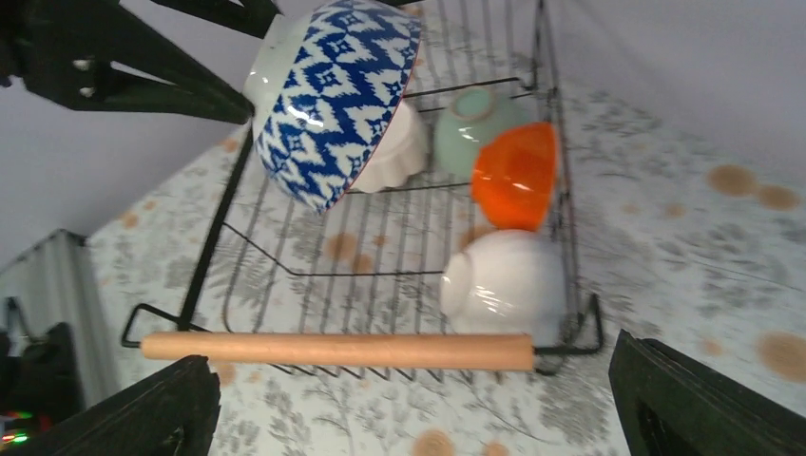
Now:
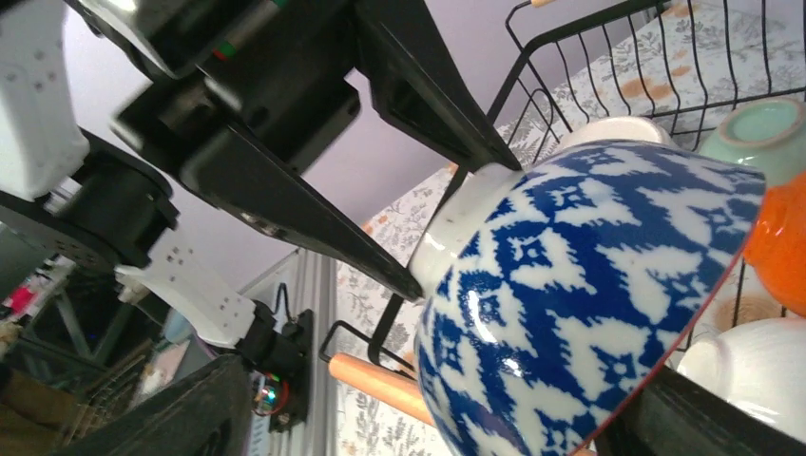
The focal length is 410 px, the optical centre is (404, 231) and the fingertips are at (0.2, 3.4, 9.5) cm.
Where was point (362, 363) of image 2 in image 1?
[183, 333]
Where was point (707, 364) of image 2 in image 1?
[459, 268]
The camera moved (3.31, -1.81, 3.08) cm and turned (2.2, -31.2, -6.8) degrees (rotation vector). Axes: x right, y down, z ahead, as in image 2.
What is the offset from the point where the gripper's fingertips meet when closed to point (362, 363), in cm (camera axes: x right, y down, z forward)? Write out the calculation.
In image 1: (183, 333)
Lens distortion: small
Corrected for the turn = (183, 333) rotated by (-2.2, 31.2, 6.8) degrees = (414, 325)
Disparity in x = 414 - 362 = 52 px
Pixels from centre = 414 - 404 = 10 px
Depth = (focal length · move right - pixels from centre · move ahead) / disparity = (410 · 3.31 - 10 · 3.08) / 52 = (1357.1 - 30.8) / 52 = 1326.3 / 52 = 25.5 cm
Right of the camera = (x - centre x) · depth / focal length = (362 - 404) · 25.5 / 410 = -2.6 cm
Down from the camera = (y - centre y) · depth / focal length = (363 - 231) · 25.5 / 410 = 8.2 cm
From the fingertips = (right, down, depth) - fingertips = (-2.6, 8.2, 25.5) - (0.2, 3.4, 9.5) = (-2.8, 4.8, 16.0) cm
Would the fingertips close on that exact spot? no
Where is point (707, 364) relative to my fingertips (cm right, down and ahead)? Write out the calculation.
In image 1: (459, 268)
Lens distortion: small
Corrected for the turn = (459, 268) rotated by (-2.2, 31.2, 6.8) degrees = (726, 320)
Disparity in y = 320 - 364 = -44 px
Pixels from centre = 320 - 231 = 89 px
Depth = (focal length · move down - pixels from centre · move ahead) / disparity = (410 · (-1.81) - 89 · 3.08) / (-44) = (-742.1 - 274.12) / (-44) = -1016.22 / (-44) = 23.1 cm
Right of the camera ≈ 17.3 cm
Down from the camera ≈ 7.6 cm
From the fingertips = (right, down, depth) - fingertips = (17.3, 7.6, 23.1) - (0.2, 3.4, 9.5) = (17.1, 4.2, 13.6) cm
Would the fingertips close on that exact spot? no
